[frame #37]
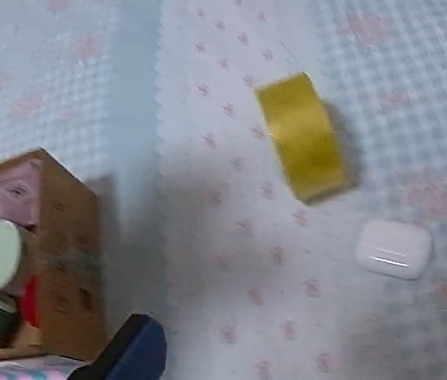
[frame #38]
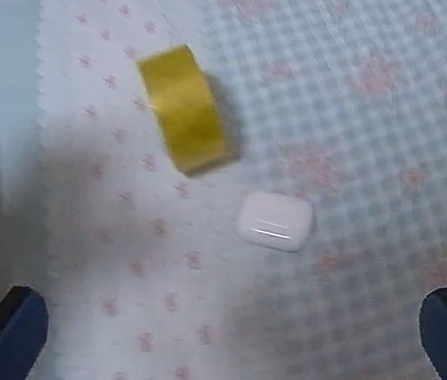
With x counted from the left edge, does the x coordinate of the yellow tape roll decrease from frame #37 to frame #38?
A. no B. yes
B
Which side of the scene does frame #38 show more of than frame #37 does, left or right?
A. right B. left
A
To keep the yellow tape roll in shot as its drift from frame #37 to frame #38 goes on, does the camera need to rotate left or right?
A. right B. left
B
